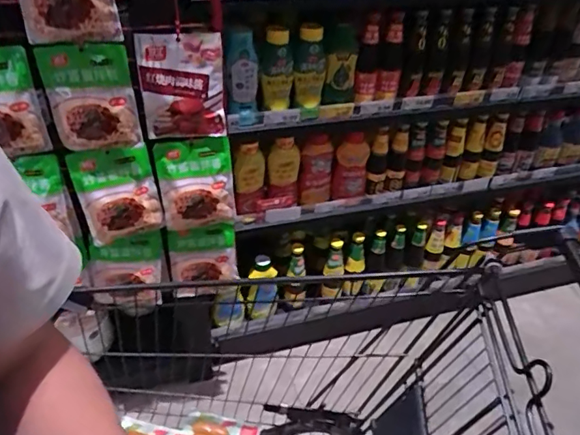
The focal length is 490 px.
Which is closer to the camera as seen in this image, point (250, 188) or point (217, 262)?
point (217, 262)

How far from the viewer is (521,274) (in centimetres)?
188.6

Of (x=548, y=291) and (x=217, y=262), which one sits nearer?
(x=217, y=262)

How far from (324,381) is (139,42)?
2.436 ft

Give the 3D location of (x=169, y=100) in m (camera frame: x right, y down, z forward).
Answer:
(-0.232, -0.224, 0.934)

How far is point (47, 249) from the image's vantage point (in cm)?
33.6

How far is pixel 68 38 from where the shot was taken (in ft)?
2.69

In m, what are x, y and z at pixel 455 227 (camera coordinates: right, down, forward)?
(0.562, 0.035, 1.654)

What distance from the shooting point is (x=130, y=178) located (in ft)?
3.34

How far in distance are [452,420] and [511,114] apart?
3.365 feet

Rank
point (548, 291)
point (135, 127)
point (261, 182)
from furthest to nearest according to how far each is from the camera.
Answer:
point (548, 291)
point (261, 182)
point (135, 127)

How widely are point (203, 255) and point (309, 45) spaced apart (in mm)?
554

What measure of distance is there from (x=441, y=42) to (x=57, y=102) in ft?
2.80

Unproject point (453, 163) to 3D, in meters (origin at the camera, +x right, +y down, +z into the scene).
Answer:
(0.502, -0.166, 1.492)

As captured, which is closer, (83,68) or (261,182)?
(83,68)

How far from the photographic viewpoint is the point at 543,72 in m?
1.35

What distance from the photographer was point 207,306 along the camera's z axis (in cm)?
151.9

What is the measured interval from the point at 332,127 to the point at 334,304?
71.9cm

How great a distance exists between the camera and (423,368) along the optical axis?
82.1cm

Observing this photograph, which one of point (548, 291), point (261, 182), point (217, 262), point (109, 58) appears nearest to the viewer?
point (109, 58)

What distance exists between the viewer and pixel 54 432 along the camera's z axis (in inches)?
13.72

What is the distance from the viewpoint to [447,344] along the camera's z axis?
0.81m

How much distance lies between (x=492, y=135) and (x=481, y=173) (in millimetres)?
139
